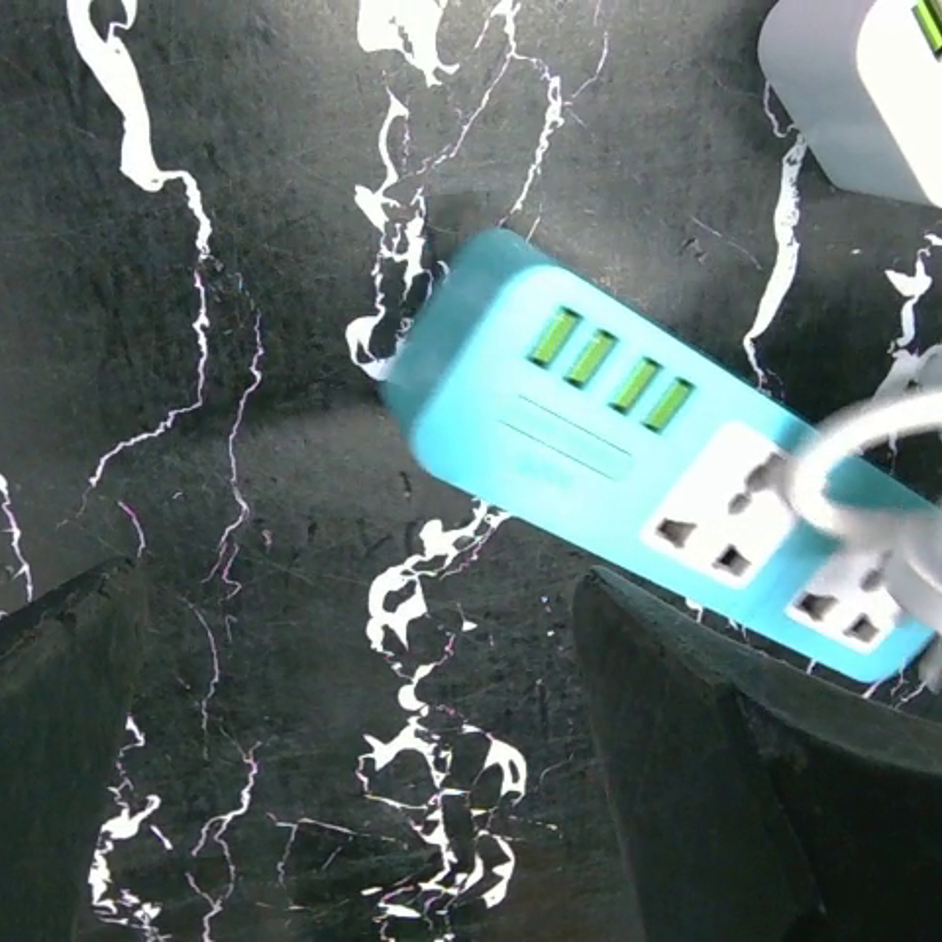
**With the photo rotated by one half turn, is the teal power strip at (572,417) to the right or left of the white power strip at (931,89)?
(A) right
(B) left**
(A) right

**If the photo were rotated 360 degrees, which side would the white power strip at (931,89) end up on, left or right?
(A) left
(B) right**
(B) right

